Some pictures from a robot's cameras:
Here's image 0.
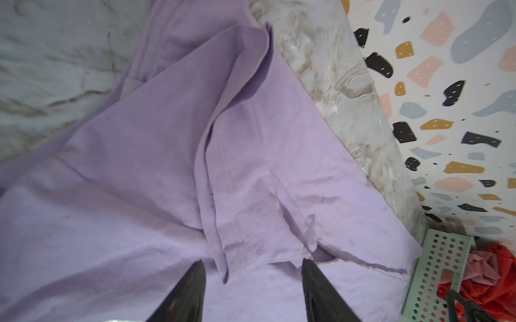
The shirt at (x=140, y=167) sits 12.7 centimetres from the camera.
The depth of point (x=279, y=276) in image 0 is 21.0 centimetres.
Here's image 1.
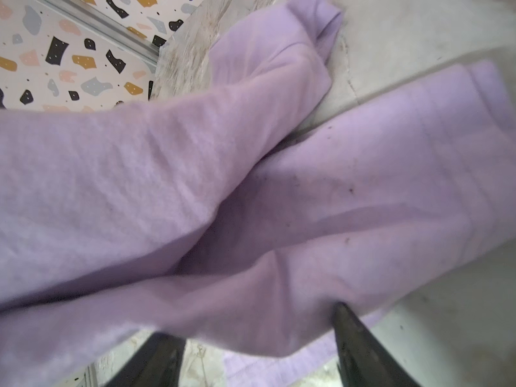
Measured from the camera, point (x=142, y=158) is 9.0 centimetres away.
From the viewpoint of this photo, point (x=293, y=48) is 14.4 centimetres away.
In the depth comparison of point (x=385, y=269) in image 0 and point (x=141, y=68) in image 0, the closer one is point (x=141, y=68) in image 0.
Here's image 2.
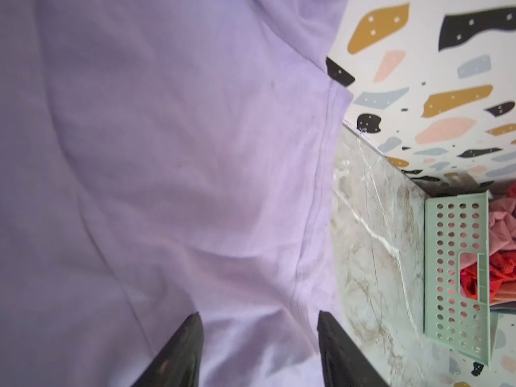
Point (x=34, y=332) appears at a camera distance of 7.4 centimetres.
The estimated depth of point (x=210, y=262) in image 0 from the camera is 16.3 centimetres.
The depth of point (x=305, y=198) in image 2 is 17.0 centimetres.
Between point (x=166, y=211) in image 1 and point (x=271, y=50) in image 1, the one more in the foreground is point (x=166, y=211) in image 1.
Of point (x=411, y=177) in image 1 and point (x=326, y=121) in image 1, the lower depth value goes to point (x=411, y=177) in image 1.
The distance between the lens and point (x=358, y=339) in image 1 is 7.2 centimetres.
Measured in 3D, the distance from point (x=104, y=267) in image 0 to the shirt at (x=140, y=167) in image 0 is 6.7 centimetres.
